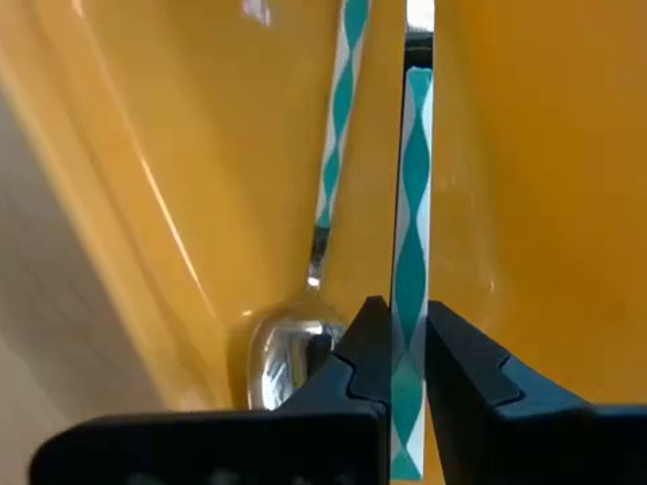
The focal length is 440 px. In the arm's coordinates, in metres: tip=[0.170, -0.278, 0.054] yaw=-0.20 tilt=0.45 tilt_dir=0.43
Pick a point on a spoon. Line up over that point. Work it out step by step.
Spoon: pixel (299, 332)
Going straight down, the gripper lands at: (345, 276)
Error right in the image ≈ -0.018 m
Error up in the image ≈ -0.017 m
Image right, in the arm's axes = (cos(yaw), sin(yaw)) = (cos(-0.20), sin(-0.20)) = (0.980, -0.199)
Image up, in the arm's axes = (-sin(yaw), cos(yaw)) = (0.199, 0.980)
Move = error right * image right + error up * image up = -0.018 * (0.980, -0.199) + (-0.017) * (0.199, 0.980) = (-0.021, -0.013) m
Target = tip + move = (0.170, -0.278) + (-0.021, -0.013) = (0.149, -0.291) m
Length of the move = sqrt((-0.021)^2 + (-0.013)^2) = 0.025 m
Lined up already (within 0.02 m)? 0.025 >= 0.02, so no
